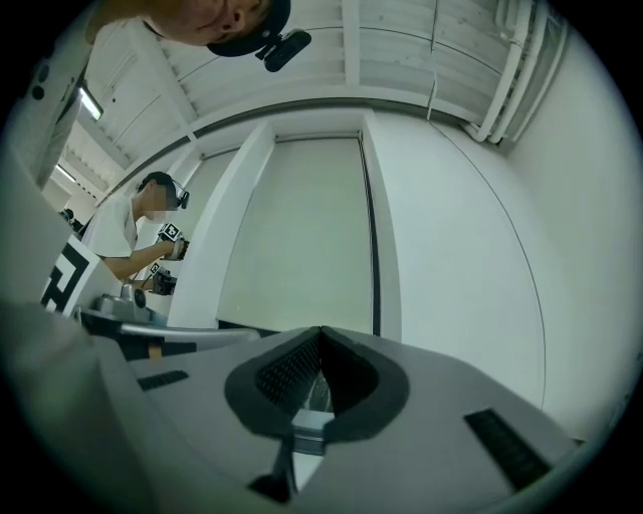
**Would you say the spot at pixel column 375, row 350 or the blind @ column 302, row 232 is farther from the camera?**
The blind @ column 302, row 232

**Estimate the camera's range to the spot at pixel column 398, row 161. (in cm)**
62.7 centimeters

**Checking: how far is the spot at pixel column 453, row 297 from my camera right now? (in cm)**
37.5 centimeters

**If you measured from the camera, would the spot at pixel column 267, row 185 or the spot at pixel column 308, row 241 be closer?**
The spot at pixel column 308, row 241

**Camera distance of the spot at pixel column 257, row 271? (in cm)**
67.3 centimeters

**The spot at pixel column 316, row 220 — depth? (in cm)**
75.4 centimeters

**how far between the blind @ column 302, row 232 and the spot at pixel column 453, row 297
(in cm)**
66.3 centimeters

